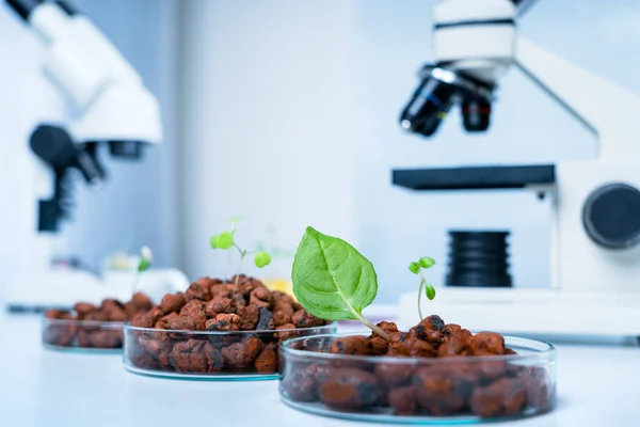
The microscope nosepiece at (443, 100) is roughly 5.8 cm across.
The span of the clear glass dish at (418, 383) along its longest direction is 9.4 cm.
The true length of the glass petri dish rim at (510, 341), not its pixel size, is 10.4 cm.
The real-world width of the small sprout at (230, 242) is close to 2.4 cm.
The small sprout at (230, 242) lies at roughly 50.9 cm from the camera.
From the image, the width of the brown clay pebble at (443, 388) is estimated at 2.0 cm.
